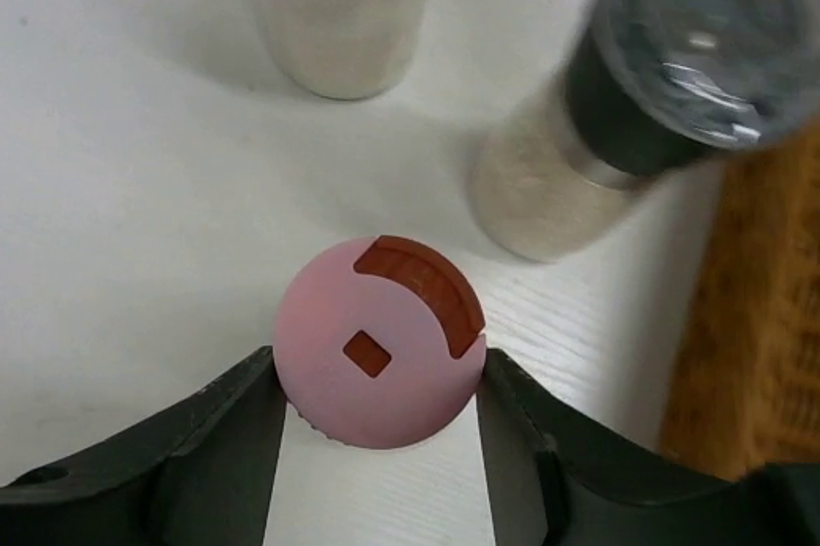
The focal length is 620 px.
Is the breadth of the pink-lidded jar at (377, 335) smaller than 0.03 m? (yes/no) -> no
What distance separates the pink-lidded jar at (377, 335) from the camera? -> 5.2 in
